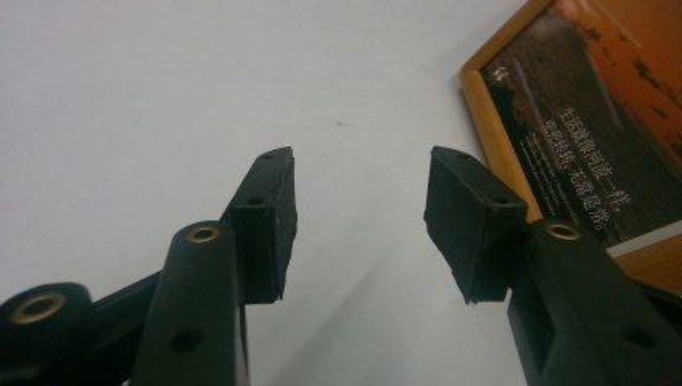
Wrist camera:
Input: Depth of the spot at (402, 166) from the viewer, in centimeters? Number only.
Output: 19.8
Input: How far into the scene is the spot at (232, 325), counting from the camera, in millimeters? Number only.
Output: 54
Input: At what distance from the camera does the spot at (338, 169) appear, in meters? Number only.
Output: 0.190
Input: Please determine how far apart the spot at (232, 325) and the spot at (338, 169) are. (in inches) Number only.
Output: 5.5
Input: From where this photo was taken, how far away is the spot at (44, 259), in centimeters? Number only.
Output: 13.9
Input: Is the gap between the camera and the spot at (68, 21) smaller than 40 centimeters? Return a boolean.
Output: true
